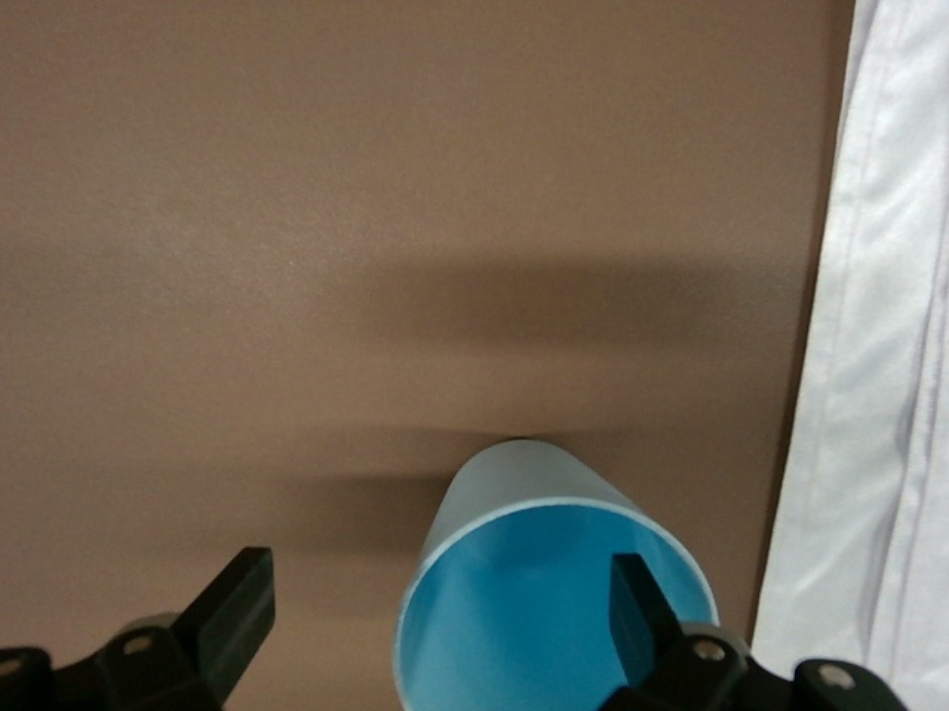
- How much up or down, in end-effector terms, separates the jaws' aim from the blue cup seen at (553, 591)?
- 0.9 inches down
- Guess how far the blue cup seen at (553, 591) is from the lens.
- 8.1 inches
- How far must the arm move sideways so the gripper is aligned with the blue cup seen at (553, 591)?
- 1.5 inches to the right
